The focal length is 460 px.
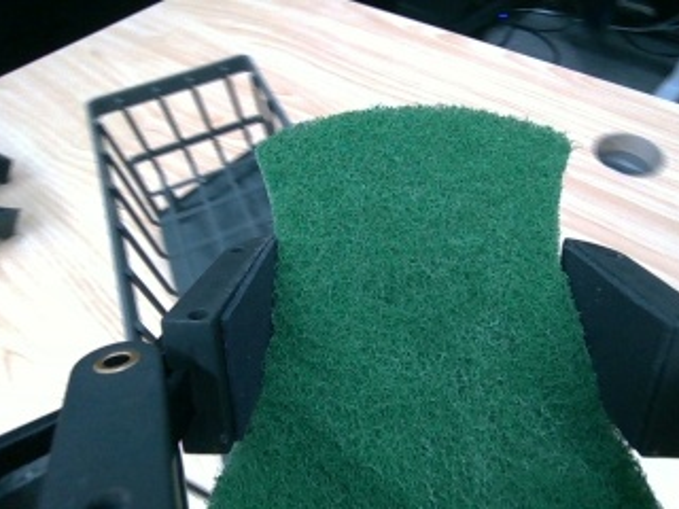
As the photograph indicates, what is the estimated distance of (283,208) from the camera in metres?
0.102

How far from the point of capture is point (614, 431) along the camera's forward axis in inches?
2.96

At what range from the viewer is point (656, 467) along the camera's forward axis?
20.2 centimetres

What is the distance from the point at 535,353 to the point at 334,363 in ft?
0.121

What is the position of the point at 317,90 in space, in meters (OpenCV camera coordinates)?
(-0.019, -0.151, 0.426)

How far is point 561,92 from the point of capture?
0.385 meters

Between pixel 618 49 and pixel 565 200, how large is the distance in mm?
1612

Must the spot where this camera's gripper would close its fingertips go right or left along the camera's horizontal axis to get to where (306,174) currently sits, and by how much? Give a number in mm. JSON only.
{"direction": "left", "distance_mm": 26}

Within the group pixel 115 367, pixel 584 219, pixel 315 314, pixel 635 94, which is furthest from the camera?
pixel 635 94

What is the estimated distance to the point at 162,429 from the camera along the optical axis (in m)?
0.054

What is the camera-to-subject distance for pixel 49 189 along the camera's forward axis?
1.252 ft

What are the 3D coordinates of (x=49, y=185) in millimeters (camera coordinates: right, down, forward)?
(-227, -55, 384)

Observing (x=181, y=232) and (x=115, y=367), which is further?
(x=181, y=232)

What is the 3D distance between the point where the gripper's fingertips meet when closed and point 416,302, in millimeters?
24

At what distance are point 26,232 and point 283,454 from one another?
0.351 metres

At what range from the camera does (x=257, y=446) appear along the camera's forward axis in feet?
0.271

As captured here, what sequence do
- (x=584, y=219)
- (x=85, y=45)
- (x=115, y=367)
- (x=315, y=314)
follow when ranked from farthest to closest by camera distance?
(x=85, y=45)
(x=584, y=219)
(x=315, y=314)
(x=115, y=367)

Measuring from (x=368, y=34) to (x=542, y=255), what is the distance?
17.90 inches

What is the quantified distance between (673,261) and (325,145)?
0.265m

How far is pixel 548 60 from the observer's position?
1.527m

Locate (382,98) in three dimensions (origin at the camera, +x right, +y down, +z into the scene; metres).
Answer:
(0.039, -0.138, 0.407)

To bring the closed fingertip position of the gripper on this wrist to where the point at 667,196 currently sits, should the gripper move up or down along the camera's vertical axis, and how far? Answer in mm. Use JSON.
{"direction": "up", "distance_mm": 47}

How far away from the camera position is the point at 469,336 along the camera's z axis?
0.083m

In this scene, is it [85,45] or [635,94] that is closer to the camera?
[635,94]

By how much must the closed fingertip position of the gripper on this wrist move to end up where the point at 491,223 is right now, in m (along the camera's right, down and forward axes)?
(0.012, -0.013, -0.019)

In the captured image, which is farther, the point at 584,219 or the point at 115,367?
the point at 584,219
